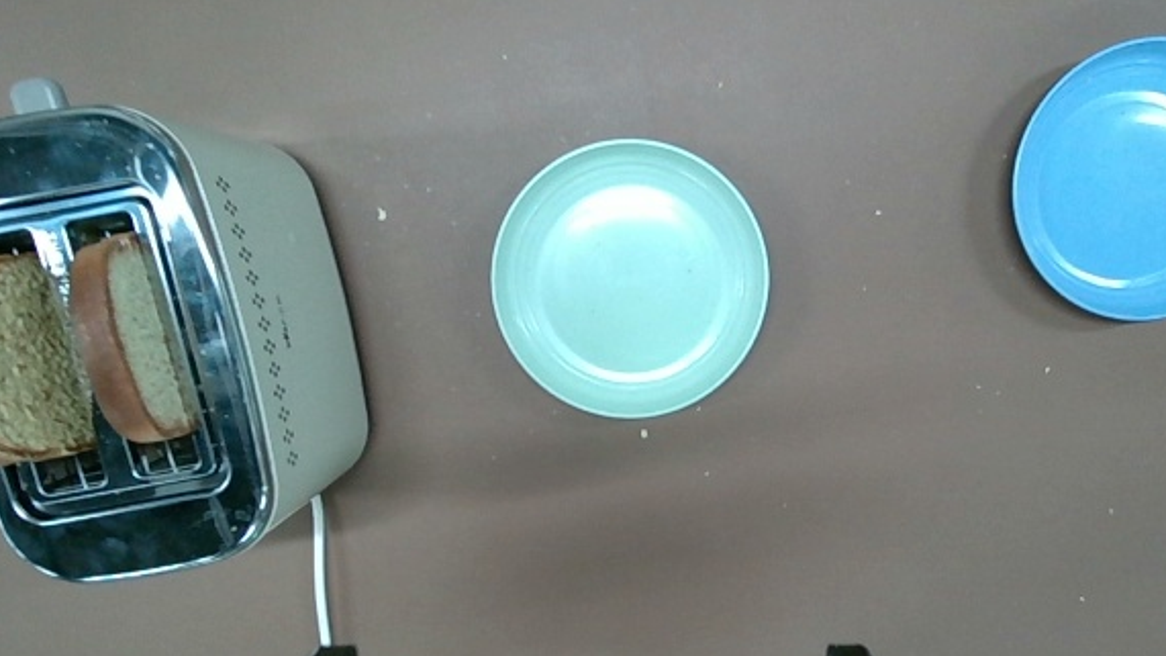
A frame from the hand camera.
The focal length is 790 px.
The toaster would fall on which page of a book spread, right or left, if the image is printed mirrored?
Right.
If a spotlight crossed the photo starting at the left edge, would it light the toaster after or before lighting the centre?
Before.
